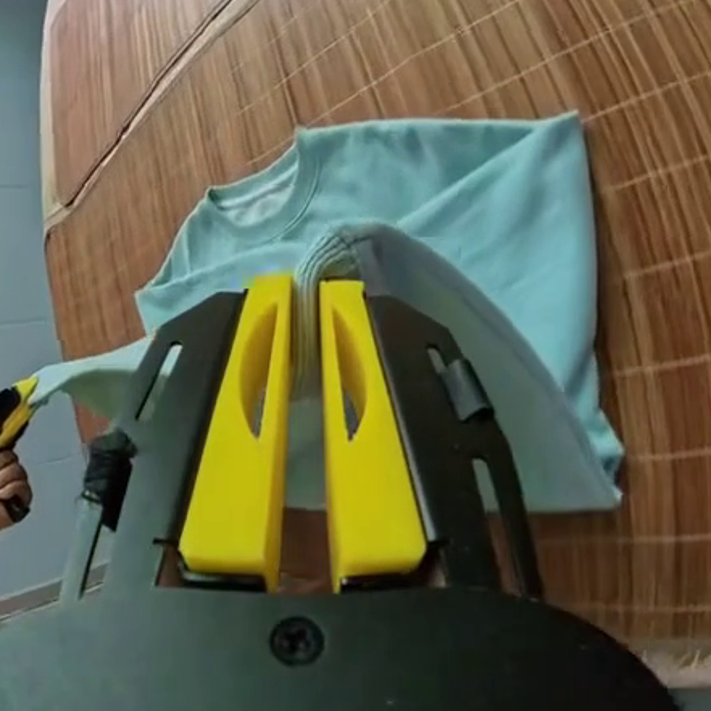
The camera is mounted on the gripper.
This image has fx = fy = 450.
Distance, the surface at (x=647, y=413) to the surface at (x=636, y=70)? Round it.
Approx. 0.24 m.

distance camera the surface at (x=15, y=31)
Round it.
Approx. 1.35 m.

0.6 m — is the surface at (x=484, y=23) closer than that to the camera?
Yes.

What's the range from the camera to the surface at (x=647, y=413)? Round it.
Approx. 0.29 m.

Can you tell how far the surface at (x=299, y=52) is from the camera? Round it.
Approx. 0.41 m.

